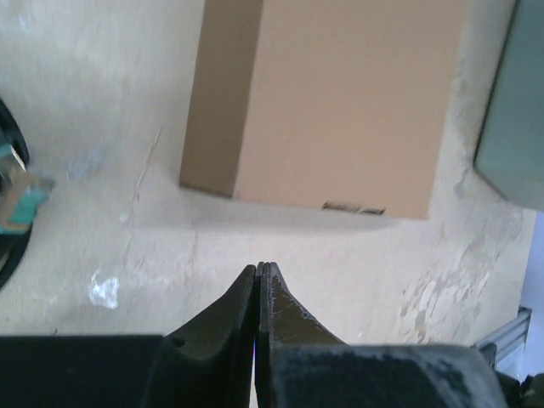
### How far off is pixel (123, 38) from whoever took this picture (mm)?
184mm

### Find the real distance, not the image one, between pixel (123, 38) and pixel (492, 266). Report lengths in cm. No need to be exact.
60cm

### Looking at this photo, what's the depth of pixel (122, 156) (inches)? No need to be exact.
8in

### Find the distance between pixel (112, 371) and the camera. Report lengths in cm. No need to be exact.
3cm

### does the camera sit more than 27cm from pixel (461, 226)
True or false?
true

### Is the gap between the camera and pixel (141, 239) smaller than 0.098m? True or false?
false

